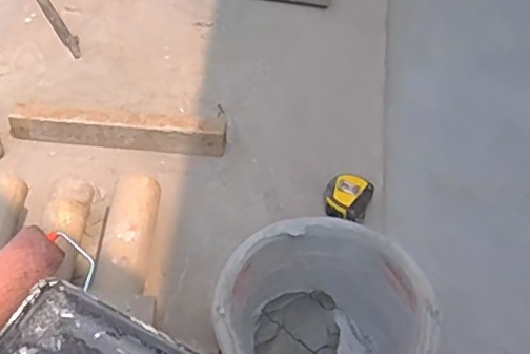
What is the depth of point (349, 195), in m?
0.949
